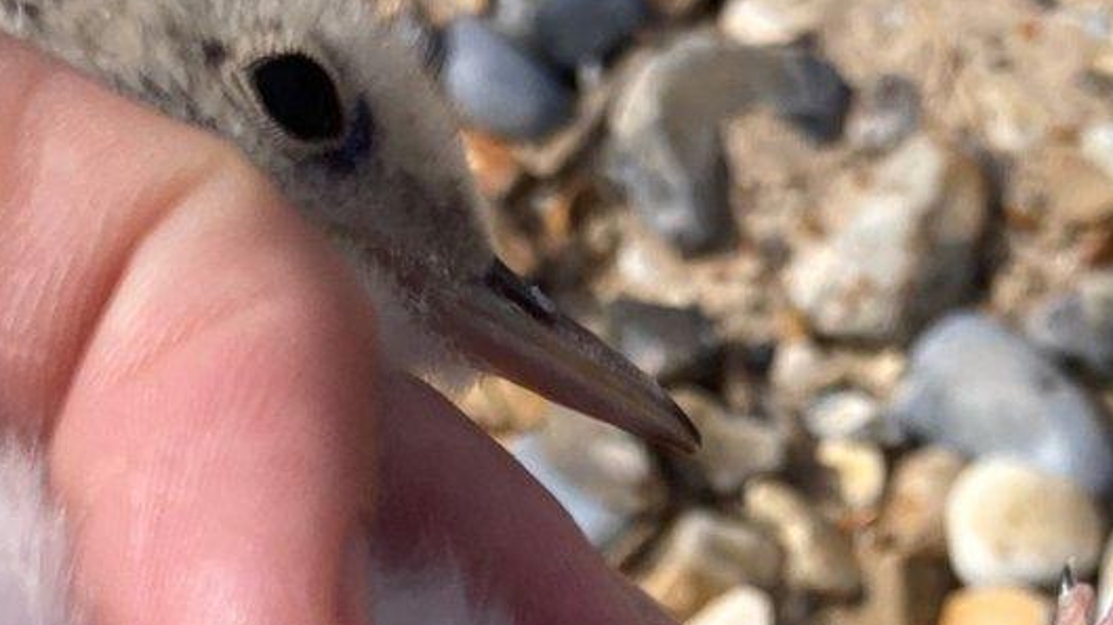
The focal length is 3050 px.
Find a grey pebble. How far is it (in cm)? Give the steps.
Pixel: (693, 129)
Opposite edges: (625, 192), (811, 53)
Apparent size = √((811 - 625)² + (192 - 53)²) = 232 px
Real size ≈ 3.0 cm
Distance = focal length × real size / apparent size = 3050 × 3.0 / 232 = 39.4 cm
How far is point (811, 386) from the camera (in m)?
0.379
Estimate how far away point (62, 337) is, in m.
0.230
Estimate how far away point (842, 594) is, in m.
0.360
